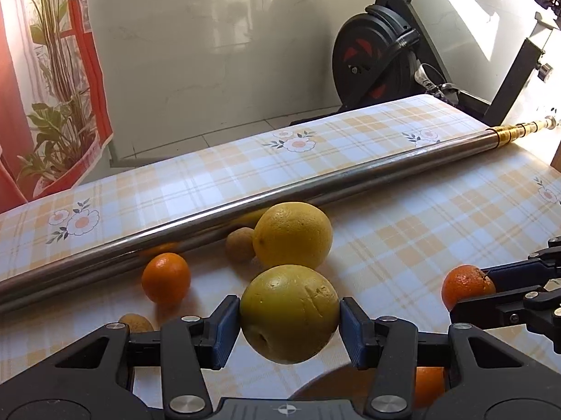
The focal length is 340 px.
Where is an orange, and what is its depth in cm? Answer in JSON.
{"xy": [165, 277], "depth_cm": 22.3}
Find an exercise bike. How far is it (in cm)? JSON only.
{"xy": [384, 52], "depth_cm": 102.9}
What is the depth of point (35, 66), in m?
0.594
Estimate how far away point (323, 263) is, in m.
0.272
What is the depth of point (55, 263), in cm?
22.7
